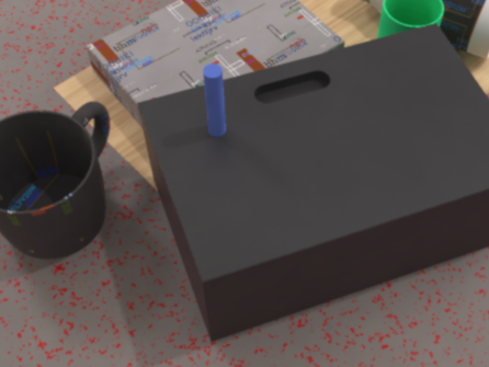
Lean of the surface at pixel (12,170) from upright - 6°
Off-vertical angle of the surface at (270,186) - 90°
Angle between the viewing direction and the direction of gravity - 34°
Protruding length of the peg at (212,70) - 1.8 inches
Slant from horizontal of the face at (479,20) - 51°
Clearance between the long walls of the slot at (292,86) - 0.6 inches
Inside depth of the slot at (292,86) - 0.3 inches
